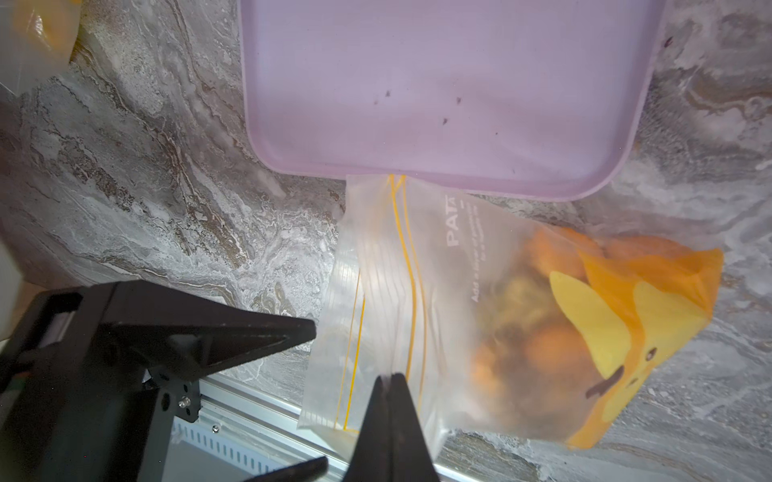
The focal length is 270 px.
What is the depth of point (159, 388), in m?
0.128
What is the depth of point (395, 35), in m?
0.188
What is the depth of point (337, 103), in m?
0.210
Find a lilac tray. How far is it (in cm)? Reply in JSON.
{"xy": [481, 96], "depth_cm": 18.1}
